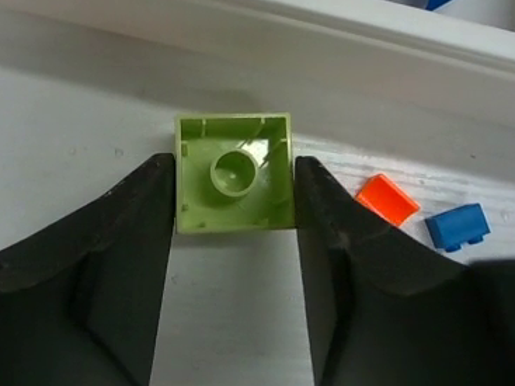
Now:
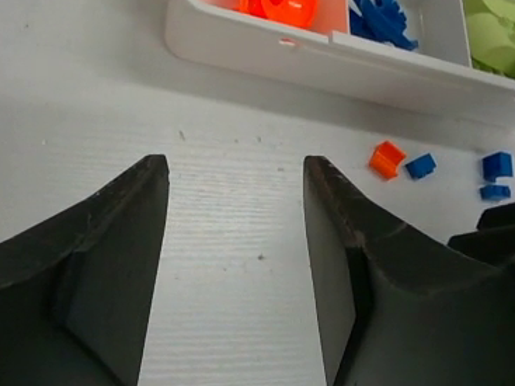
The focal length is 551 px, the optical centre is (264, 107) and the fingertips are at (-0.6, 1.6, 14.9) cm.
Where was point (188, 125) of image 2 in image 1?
out of view
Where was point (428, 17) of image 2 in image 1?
out of view
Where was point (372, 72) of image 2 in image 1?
[322, 39]
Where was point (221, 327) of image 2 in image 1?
out of view
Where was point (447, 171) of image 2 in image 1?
out of view
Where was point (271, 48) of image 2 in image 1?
out of view
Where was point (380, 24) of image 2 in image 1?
out of view
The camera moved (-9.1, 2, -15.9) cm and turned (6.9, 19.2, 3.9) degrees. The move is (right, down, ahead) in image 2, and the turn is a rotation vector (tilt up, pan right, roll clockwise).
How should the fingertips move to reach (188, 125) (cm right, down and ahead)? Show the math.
In image 1: out of view, so can't triangulate
Depth by eye ≈ 28.4 cm
Right of the camera = (x − centre x) × depth ÷ focal length = (188 − 264) × 28.4 ÷ 551 = -3.9 cm
Down from the camera = (y − centre y) × depth ÷ focal length = (125 − 107) × 28.4 ÷ 551 = 0.9 cm
Offset = (right, down, depth) − fingertips = (-3.9, 0.9, 28.4) − (-0.6, 1.6, 14.9) = (-3.3, -0.7, 13.5) cm
Would closing now pinch that exact spot? no
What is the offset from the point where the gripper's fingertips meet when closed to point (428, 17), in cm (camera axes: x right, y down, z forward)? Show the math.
In image 1: out of view, so can't triangulate
Depth by eye ≈ 37.3 cm
Right of the camera = (x − centre x) × depth ÷ focal length = (428 − 264) × 37.3 ÷ 551 = 11.1 cm
Down from the camera = (y − centre y) × depth ÷ focal length = (17 − 107) × 37.3 ÷ 551 = -6.1 cm
Offset = (right, down, depth) − fingertips = (11.1, -6.1, 37.3) − (-0.6, 1.6, 14.9) = (11.7, -7.7, 22.4) cm
Would closing now pinch that exact spot? no
